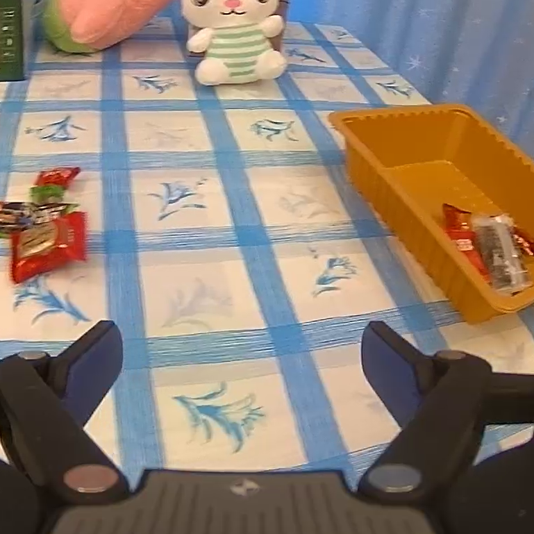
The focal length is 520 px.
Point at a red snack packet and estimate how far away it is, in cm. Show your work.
Location: (39, 249)
Endpoints: (40, 224), (56, 268)
Span in pixels = sqrt((56 - 40)^2 + (268 - 224)^2) = 47 px
Actual span: about 3.6 cm
Distance = focal length * actual span / span in pixels = 520 * 3.6 / 47 = 39.8 cm
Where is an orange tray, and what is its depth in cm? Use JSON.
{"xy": [414, 162], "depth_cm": 58.8}
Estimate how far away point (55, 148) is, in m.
0.508
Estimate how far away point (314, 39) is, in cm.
85.5
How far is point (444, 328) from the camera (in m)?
0.404
